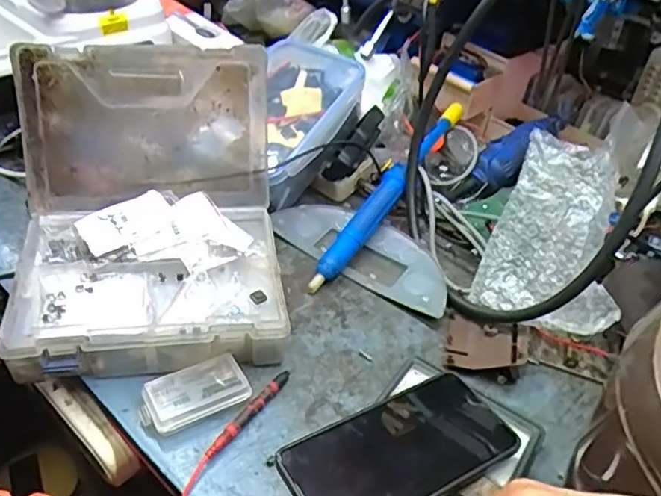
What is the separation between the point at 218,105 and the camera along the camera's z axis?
0.58 meters

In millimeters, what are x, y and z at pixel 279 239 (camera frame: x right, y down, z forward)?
(-56, -9, 647)

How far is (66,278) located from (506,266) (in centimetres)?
40.9

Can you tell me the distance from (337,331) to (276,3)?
1.844ft

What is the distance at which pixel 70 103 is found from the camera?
53.4cm

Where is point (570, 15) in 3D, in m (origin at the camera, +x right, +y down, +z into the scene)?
(0.246, -0.239, 0.623)

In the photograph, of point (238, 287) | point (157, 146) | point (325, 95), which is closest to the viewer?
point (238, 287)

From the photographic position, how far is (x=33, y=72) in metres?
0.47

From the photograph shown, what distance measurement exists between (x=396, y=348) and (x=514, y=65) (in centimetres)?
44.7

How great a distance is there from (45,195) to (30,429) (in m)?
0.36

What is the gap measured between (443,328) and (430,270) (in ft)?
0.22

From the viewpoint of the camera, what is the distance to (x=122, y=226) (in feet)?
1.72

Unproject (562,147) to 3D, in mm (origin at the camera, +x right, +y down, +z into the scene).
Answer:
(217, -94, 568)

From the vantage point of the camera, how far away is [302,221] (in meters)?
0.68

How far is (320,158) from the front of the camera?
672 millimetres

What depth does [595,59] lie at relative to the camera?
844 mm

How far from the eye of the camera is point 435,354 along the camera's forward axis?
1.834 feet

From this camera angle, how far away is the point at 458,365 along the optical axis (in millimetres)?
543

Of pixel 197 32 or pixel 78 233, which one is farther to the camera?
pixel 197 32

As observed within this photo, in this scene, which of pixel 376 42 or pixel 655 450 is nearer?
pixel 655 450

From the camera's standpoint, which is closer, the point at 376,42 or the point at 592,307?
the point at 592,307

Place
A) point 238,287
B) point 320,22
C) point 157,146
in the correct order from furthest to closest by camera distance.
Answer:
point 320,22 → point 157,146 → point 238,287

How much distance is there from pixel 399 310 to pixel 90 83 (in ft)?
1.20
